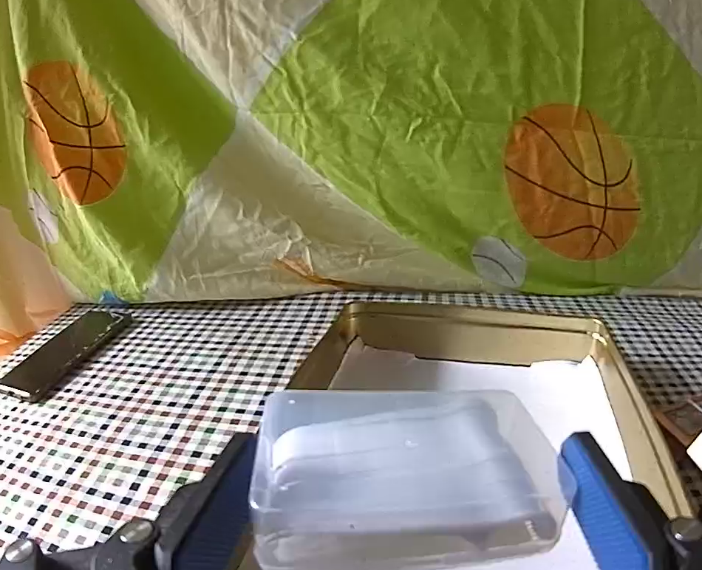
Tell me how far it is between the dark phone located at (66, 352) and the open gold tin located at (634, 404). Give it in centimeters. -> 46.5
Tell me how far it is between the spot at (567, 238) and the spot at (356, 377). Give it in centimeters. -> 25.7
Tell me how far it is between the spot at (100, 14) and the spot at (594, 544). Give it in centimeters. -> 54.2
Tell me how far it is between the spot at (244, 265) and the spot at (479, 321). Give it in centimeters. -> 24.9
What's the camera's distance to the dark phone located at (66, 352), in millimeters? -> 371
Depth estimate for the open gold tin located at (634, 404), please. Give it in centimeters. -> 21.1
